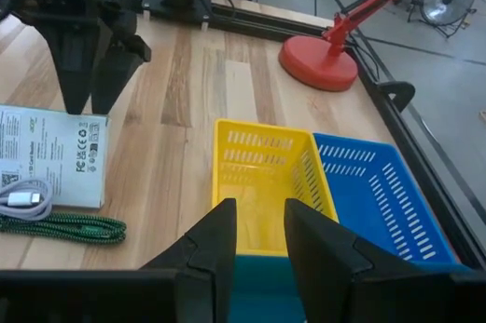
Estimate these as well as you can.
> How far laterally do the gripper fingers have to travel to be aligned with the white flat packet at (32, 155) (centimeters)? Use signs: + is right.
-18.1
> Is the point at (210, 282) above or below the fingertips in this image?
below
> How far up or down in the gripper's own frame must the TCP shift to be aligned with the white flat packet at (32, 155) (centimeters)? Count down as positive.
3.4
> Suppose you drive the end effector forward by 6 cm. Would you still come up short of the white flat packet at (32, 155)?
yes
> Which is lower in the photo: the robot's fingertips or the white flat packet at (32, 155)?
the robot's fingertips
